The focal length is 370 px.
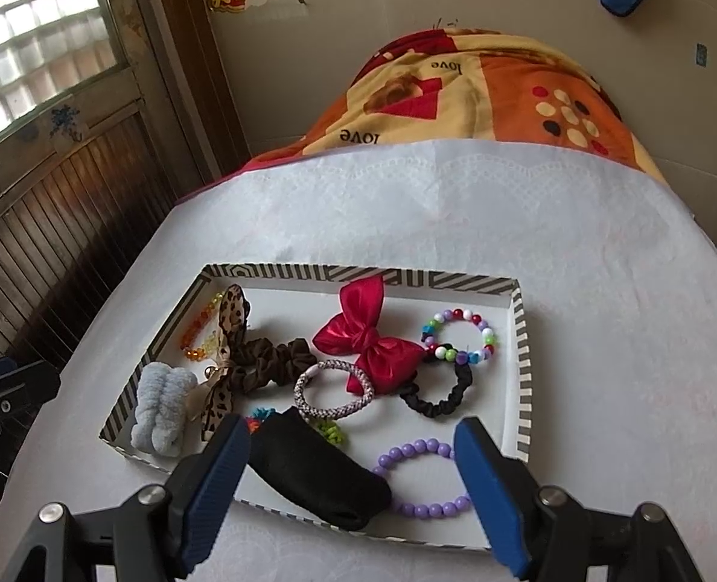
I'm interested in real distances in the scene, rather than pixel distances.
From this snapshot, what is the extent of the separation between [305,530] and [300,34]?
0.791 metres

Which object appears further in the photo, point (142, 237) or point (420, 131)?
point (142, 237)

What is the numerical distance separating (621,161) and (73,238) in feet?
2.716

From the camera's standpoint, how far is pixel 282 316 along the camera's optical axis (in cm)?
36.0

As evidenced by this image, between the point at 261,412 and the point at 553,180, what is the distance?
15.59 inches

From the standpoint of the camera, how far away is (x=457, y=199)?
1.288 ft

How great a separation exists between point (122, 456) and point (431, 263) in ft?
1.170

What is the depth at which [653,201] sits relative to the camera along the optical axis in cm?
35.7

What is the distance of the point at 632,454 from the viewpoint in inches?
8.04

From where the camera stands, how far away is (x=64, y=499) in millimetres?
226

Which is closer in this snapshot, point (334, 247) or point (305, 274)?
point (305, 274)

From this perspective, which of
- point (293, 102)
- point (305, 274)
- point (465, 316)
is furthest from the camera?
point (293, 102)

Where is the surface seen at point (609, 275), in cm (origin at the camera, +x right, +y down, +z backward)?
(26.7, -2.3, -32.8)

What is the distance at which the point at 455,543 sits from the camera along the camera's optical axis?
0.189 m

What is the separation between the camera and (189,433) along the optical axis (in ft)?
0.884

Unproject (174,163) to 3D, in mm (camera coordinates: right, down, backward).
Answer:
(-377, -274, -669)

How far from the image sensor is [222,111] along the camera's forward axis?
2.384 ft

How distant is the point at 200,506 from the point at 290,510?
185 millimetres

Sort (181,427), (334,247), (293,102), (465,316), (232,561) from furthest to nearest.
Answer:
(293,102) → (334,247) → (465,316) → (181,427) → (232,561)

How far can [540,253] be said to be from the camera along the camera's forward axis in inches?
13.99

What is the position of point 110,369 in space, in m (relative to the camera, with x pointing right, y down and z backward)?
(-0.280, 0.083, -0.342)

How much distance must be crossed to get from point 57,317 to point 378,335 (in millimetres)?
504

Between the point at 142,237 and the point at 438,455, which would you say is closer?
the point at 438,455
